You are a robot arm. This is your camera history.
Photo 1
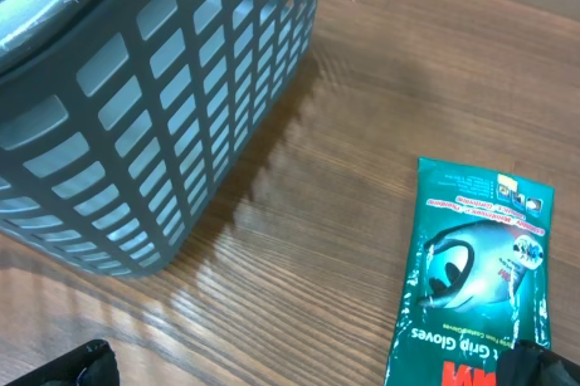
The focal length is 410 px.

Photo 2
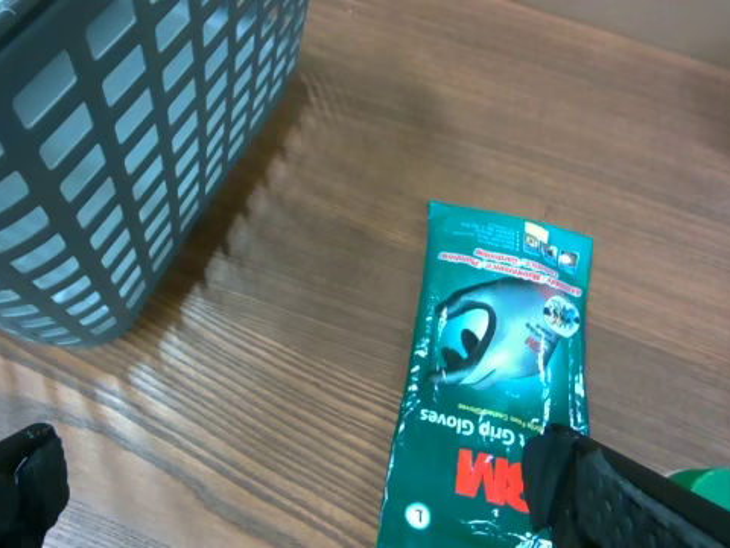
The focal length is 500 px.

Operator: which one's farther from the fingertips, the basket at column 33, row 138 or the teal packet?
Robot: teal packet
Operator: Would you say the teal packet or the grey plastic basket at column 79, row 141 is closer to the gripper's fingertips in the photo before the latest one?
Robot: grey plastic basket
